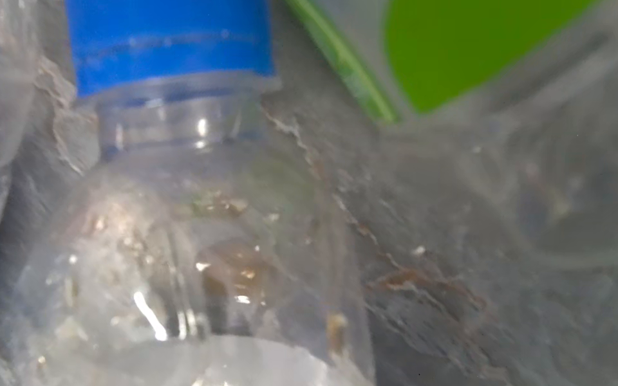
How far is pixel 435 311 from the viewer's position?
10.9 cm

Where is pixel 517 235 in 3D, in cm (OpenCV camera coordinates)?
(4.4, 1.0, 10.7)

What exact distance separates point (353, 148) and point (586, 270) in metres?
0.056

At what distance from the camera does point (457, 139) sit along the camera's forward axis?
0.340ft

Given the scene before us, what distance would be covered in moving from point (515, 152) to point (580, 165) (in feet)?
0.042

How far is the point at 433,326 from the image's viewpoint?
0.109 m

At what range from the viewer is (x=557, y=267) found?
108mm

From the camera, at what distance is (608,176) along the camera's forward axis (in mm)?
106

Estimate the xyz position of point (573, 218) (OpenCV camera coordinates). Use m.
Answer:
(0.054, 0.006, 0.107)

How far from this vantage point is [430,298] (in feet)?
0.355

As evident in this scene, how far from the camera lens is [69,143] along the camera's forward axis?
9.8cm

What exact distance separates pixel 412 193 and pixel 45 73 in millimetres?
89

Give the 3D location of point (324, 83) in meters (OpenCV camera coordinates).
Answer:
(0.002, -0.022, 0.101)

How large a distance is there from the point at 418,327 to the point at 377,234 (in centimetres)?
2.4

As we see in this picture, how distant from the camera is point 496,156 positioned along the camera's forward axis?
4.11 inches

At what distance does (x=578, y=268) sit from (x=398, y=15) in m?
0.084

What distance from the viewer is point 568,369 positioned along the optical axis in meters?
0.112
